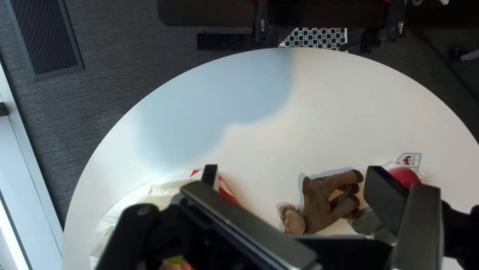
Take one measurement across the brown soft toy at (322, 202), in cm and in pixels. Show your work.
Physical span ≈ 15.3 cm
Edge pixels: (278, 209), (357, 198)
Span in pixels = sqrt((357 - 278)^2 + (209 - 198)^2) = 80 px
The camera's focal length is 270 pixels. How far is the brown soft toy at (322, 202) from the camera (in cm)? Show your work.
Depth = focal length * physical span / span in pixels = 270 * 15.3 / 80 = 51.6 cm
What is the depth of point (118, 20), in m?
1.22
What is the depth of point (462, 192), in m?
0.58
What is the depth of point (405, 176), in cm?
50.8
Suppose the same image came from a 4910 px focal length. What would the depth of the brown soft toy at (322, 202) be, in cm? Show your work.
Depth = focal length * physical span / span in pixels = 4910 * 15.3 / 80 = 939.0 cm
